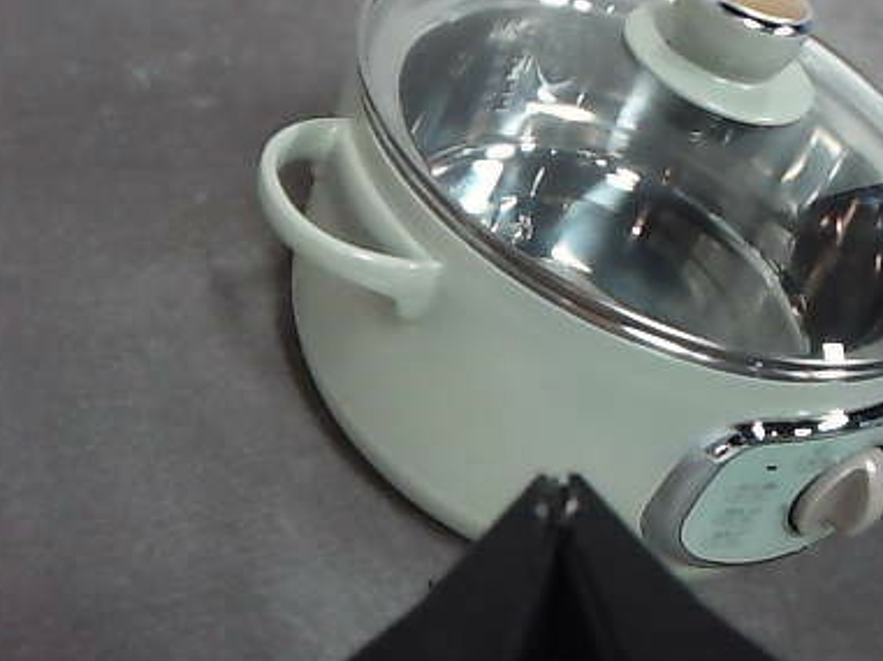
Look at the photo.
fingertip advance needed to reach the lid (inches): 13.1
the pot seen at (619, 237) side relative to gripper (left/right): right
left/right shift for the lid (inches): right 2.8
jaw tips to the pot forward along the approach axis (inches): 13.4
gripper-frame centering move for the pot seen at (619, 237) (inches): right 1.1, then down 2.7
